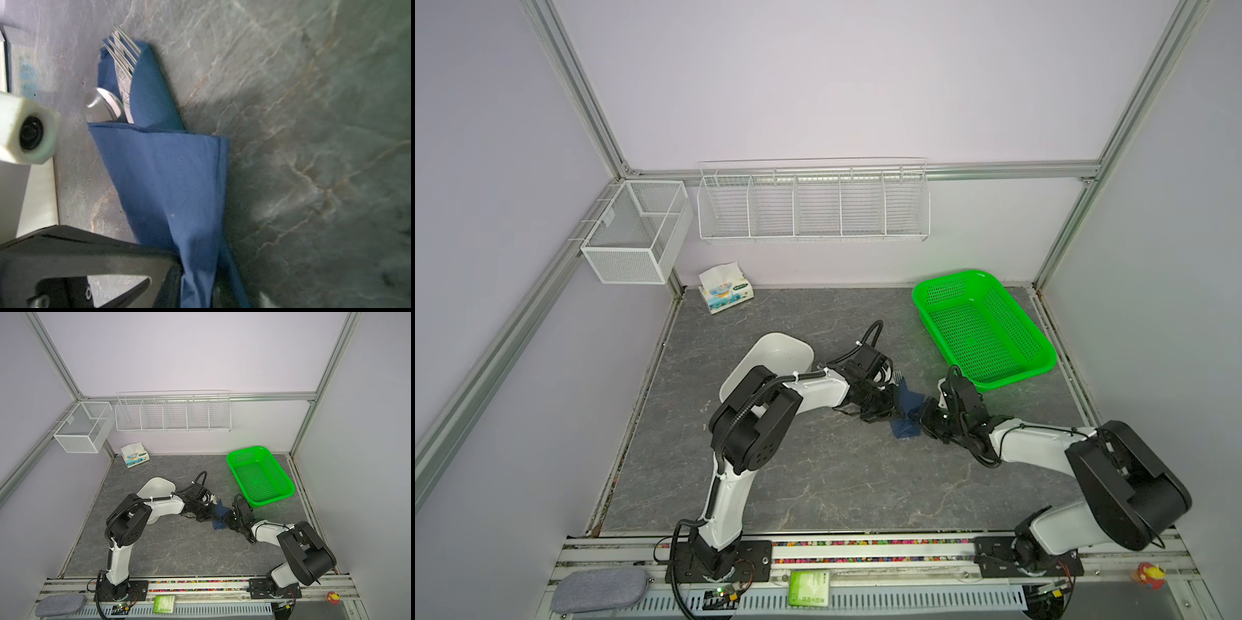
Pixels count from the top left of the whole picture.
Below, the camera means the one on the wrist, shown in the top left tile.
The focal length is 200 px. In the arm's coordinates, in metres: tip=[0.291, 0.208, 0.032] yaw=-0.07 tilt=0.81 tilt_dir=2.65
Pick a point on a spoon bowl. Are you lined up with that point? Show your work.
Spoon bowl: at (103, 103)
Where the gripper would land if lowered vertically: (192, 276)
Offset right in the picture ≈ -0.081 m
Offset up in the picture ≈ 0.079 m
Picture right, in the arm's axes = (cos(yaw), sin(yaw)) = (cos(-0.07), sin(-0.07)) = (0.998, -0.070)
Picture up, in the arm's axes = (-sin(yaw), cos(yaw)) = (0.070, 0.998)
Move = offset right × picture right + offset up × picture up = -0.081 × (0.998, -0.070) + 0.079 × (0.070, 0.998) = (-0.075, 0.085) m
Goal = tip + move = (0.291, 0.208) + (-0.075, 0.085) = (0.216, 0.293) m
Length of the move = √((-0.075)² + 0.085²) = 0.113 m
Lined up (within 0.02 m)? 0.113 ≥ 0.02, so no
